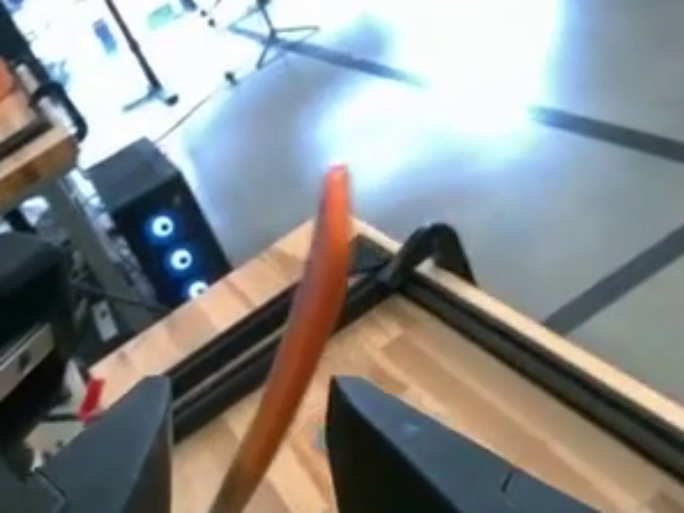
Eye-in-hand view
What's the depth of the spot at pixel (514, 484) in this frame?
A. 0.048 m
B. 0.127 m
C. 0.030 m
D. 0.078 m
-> D
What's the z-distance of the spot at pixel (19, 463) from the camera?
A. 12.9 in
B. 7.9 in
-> B
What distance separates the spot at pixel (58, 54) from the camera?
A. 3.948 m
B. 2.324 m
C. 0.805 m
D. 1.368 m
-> A
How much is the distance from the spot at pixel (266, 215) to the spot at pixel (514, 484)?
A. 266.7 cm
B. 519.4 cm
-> A
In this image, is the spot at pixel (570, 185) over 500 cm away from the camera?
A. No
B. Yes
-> A
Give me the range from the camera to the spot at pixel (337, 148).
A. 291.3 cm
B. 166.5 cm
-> A
